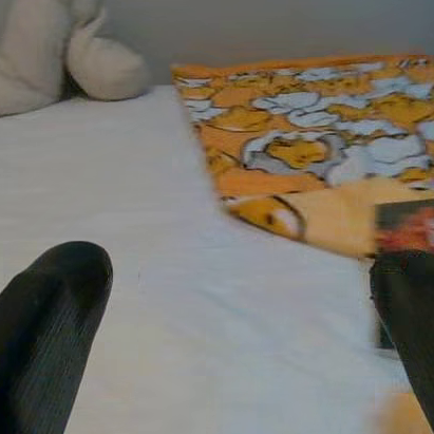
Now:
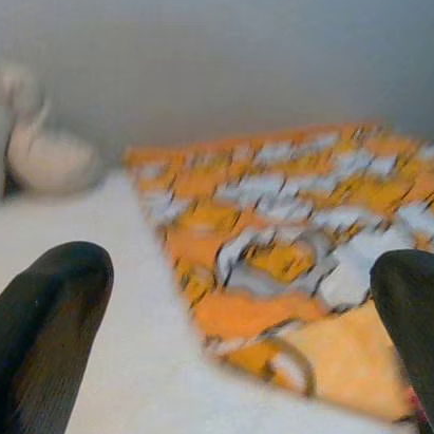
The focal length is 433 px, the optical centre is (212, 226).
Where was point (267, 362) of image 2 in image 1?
[269, 216]
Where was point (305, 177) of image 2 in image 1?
[339, 97]
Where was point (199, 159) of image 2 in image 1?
[240, 78]
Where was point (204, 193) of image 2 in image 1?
[240, 104]
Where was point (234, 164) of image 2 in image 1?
[274, 83]
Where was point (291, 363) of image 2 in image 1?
[289, 217]
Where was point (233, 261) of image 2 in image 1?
[257, 151]
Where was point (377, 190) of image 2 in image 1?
[404, 109]
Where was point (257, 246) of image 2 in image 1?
[280, 143]
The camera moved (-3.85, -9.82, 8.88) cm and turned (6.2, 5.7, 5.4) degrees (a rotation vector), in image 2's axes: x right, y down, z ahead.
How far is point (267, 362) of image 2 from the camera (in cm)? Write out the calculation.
Same point in image 1: (269, 216)
Lens distortion: small
Without the rotation = (269, 216) rotated by (-6.2, -5.7, -5.4) degrees = (227, 260)
Disparity in y = 260 - 362 = -102 px
Pixels from centre = 260 - 226 = 34 px
Depth = (focal length * move down - pixels from centre * move ahead) / disparity = (433 * (-9.82) - 34 * 8.88) / (-102) = (-4252.06 - 301.92) / (-102) = -4553.98 / (-102) = 44.6 cm
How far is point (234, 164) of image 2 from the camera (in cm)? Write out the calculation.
Same point in image 1: (274, 83)
Lens distortion: small
Without the rotation = (274, 83) rotated by (-6.2, -5.7, -5.4) degrees = (218, 131)
Disparity in y = 131 - 164 = -33 px
Pixels from centre = 131 - 226 = -95 px
Depth = (focal length * move down - pixels from centre * move ahead) / disparity = (433 * (-9.82) - (-95) * 8.88) / (-33) = (-4252.06 - (-843.6)) / (-33) = -3408.46 / (-33) = 103.3 cm
